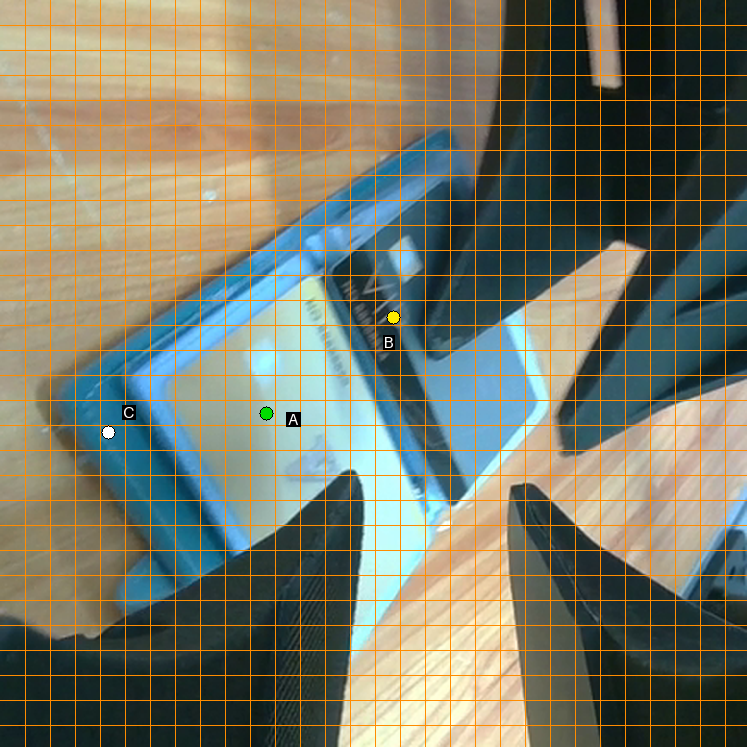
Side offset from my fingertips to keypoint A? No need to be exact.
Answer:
Left: 4 centimetres
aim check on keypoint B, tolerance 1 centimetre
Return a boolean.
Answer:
False
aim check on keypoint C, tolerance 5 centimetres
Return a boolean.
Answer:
False
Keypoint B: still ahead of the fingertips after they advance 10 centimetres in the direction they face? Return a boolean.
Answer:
False
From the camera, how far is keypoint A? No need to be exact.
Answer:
17 centimetres
